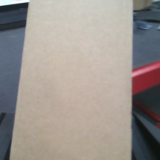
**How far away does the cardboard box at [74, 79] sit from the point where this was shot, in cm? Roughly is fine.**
8

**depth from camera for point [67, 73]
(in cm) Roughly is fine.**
8

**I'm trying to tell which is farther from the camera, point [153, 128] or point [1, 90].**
point [1, 90]

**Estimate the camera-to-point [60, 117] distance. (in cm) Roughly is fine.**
8

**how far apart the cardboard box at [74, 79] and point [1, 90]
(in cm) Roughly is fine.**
59

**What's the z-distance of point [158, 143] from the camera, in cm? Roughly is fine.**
8

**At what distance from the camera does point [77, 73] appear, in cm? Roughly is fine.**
8

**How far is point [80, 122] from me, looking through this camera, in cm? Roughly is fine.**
8

